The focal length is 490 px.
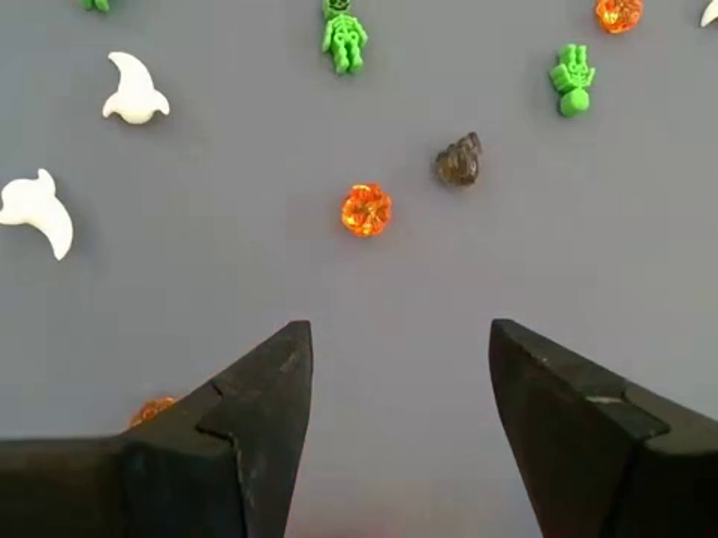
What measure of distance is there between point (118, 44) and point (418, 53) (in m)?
0.132

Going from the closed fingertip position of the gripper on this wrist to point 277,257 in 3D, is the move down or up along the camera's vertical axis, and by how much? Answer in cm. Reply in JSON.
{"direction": "up", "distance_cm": 2.3}

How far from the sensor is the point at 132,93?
0.620 ft

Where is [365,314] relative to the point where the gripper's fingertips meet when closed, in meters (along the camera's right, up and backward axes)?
(-0.006, -0.002, -0.113)

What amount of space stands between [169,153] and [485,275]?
0.508 feet

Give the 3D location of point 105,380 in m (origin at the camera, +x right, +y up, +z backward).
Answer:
(-0.101, -0.045, -0.192)

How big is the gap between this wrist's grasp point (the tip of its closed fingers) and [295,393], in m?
0.031

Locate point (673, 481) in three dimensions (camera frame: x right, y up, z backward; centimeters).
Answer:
(3.5, -2.4, -5.4)

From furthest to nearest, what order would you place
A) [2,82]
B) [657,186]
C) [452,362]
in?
1. [657,186]
2. [452,362]
3. [2,82]

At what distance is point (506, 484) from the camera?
240mm

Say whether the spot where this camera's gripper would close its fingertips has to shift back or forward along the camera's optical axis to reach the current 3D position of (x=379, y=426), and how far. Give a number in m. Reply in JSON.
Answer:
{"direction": "forward", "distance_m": 0.113}

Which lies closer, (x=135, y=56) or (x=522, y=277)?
(x=135, y=56)

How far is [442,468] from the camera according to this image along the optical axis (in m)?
0.230

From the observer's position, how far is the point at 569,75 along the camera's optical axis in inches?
9.61

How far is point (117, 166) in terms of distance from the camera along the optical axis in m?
0.195

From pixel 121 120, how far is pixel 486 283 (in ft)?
0.586

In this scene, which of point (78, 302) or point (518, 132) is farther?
point (518, 132)

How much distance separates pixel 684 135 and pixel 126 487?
32.8 centimetres

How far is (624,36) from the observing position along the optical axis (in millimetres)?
267

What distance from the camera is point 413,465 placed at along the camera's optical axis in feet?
0.743

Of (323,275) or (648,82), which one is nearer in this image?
(323,275)

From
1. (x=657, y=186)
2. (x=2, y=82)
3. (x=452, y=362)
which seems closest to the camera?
(x=2, y=82)

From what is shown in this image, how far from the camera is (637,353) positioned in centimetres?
26.3

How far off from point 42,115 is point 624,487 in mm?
221

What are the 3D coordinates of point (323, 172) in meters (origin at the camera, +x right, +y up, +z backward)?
(-0.016, 0.043, -0.219)

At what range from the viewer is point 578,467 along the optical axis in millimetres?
72

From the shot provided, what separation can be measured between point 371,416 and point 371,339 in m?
0.035
